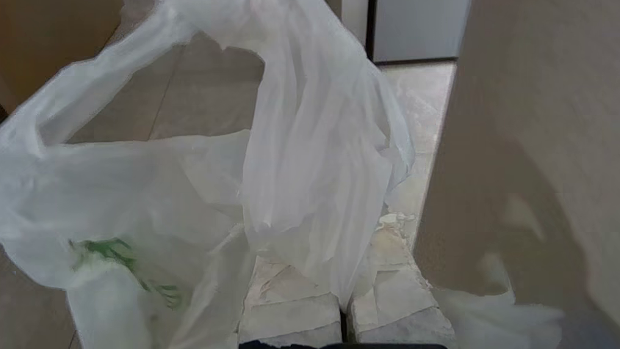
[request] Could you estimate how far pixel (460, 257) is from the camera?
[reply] 35.9 centimeters
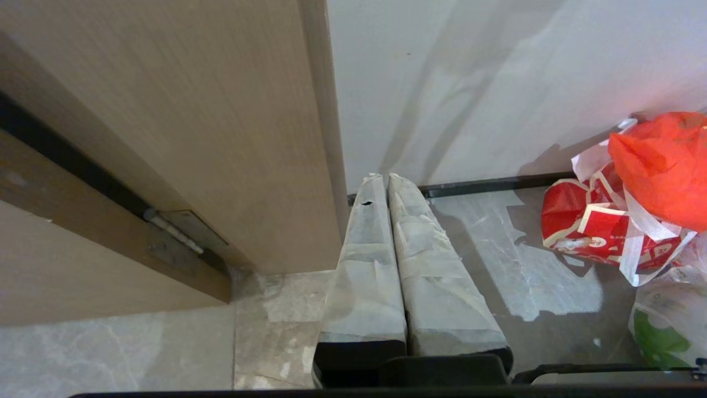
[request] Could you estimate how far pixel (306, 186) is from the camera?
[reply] 43.3 centimeters
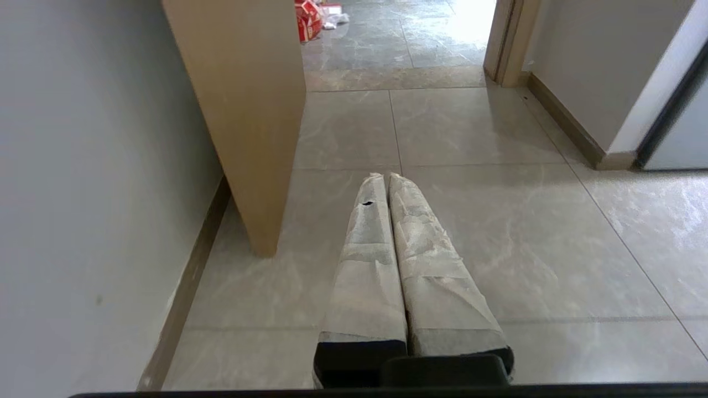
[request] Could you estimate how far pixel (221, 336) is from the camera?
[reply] 87.5 centimeters
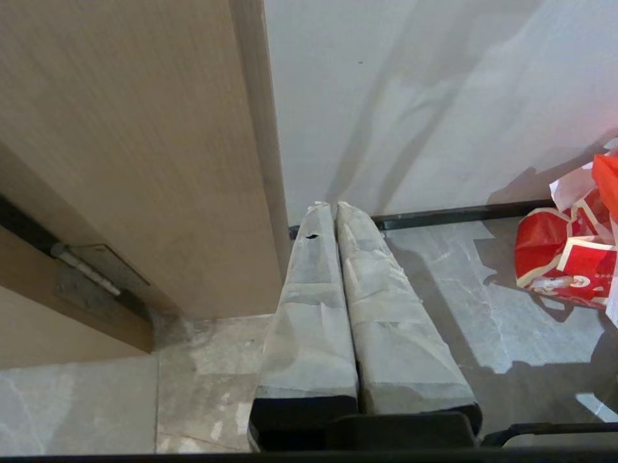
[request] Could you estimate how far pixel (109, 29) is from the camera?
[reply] 22.5 centimeters
